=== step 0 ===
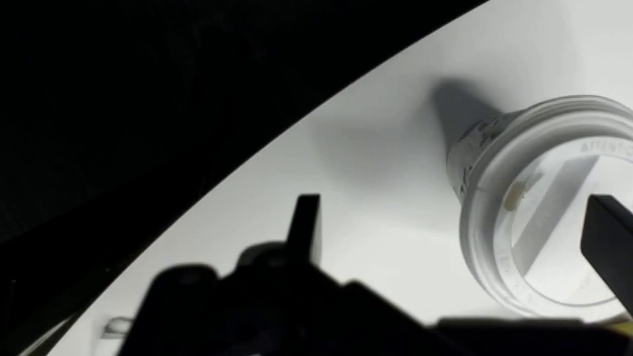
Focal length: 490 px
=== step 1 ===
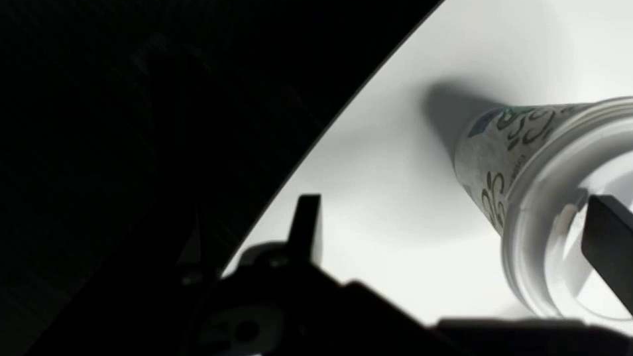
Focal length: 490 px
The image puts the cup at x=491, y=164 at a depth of 207 millimeters.
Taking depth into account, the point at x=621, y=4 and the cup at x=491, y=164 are 142 millimeters apart.
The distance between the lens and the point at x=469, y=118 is 272 millimeters.
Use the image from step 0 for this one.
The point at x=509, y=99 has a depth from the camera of 283 millimeters.
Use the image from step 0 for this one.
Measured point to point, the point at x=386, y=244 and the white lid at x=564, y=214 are 145 millimeters apart.
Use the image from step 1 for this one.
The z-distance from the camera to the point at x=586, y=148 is 155 millimeters.
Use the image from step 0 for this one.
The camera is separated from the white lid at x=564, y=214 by 172 millimeters.
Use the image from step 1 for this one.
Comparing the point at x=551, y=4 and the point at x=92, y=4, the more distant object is the point at x=92, y=4.
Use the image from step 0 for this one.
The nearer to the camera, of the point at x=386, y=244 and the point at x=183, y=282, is the point at x=183, y=282.
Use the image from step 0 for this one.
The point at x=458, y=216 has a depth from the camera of 300 millimeters.
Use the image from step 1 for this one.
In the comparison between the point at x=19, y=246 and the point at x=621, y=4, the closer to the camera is the point at x=621, y=4.
